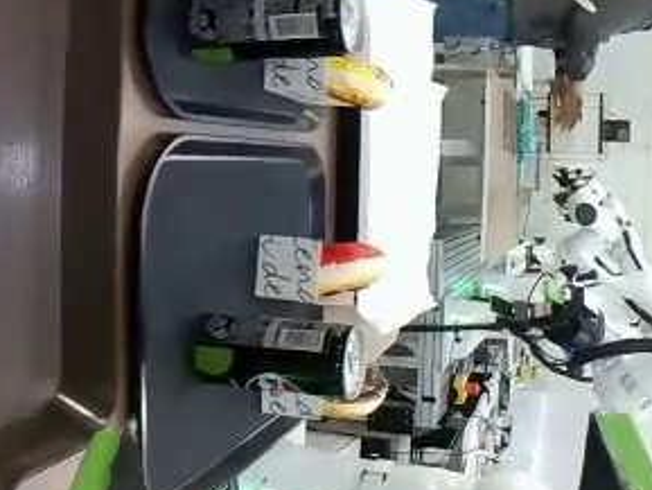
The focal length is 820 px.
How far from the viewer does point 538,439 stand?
305.2cm

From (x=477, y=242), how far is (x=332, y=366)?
2.00 metres

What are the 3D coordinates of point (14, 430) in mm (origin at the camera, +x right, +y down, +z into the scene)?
(-155, 94, 383)

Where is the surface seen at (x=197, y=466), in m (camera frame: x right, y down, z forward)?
(-0.095, 0.166, 0.592)

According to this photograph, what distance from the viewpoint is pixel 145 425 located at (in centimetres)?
49.7

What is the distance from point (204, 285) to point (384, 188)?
32.7 centimetres

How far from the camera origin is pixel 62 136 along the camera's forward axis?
412 mm

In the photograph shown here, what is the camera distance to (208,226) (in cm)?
59.0

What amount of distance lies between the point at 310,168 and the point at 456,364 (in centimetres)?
216.8

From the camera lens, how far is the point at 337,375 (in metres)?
0.54

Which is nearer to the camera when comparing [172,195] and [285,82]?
[172,195]

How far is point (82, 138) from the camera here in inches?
16.30

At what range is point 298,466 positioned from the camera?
1.10m

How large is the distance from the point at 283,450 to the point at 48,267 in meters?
0.75

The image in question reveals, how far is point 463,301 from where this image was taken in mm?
2743

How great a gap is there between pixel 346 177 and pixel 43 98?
500 millimetres

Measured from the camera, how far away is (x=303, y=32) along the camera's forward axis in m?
0.49

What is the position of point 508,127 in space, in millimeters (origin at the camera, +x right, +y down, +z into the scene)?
(618, -391, 2699)

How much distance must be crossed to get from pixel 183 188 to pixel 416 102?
50.2 cm
